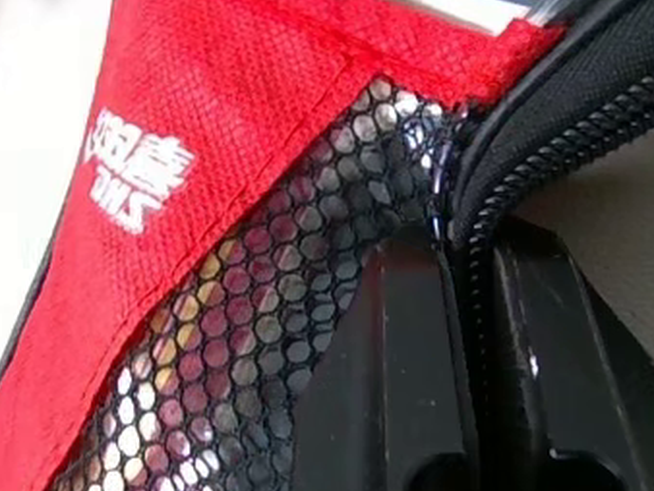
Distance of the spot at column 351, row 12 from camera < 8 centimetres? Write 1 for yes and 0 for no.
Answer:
0
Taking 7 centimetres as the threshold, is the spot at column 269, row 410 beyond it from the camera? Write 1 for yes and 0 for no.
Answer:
1
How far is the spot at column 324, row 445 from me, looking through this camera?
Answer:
6.4 centimetres
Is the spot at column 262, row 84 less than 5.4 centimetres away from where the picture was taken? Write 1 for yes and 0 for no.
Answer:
0
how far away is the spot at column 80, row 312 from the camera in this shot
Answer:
12.3 centimetres
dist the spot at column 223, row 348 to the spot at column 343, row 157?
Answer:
3.1 centimetres
